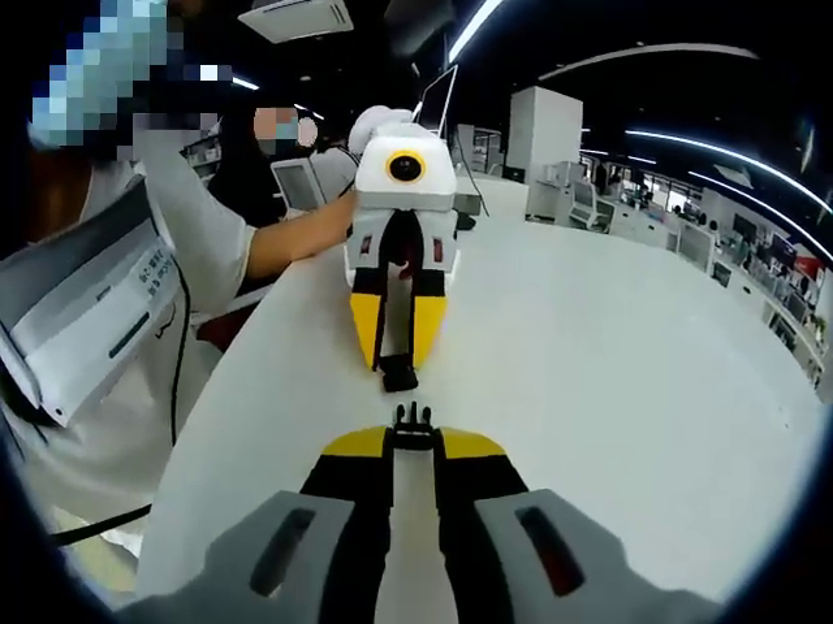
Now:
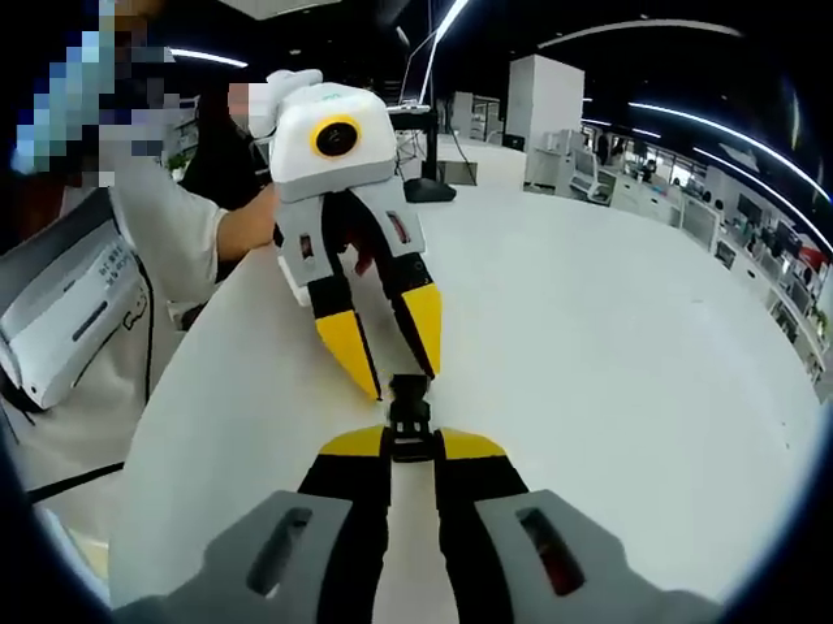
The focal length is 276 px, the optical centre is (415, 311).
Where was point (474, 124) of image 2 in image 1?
[475, 156]
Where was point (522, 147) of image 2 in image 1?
[523, 179]
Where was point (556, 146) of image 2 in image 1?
[555, 177]
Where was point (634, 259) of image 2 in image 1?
[635, 279]
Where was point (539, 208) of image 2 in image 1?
[547, 236]
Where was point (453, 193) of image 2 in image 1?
[473, 222]
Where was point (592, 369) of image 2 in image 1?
[610, 361]
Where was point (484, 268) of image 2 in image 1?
[511, 285]
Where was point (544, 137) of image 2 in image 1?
[544, 169]
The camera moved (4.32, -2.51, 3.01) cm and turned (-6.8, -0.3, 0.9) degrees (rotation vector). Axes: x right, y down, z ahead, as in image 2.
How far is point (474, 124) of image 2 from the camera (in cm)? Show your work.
Match in image 1: (475, 156)
Lens distortion: too large to triangulate
Depth ≈ 456.9 cm
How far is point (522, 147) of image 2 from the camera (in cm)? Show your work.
Match in image 1: (523, 179)
Lens distortion: too large to triangulate
Depth ≈ 388.1 cm
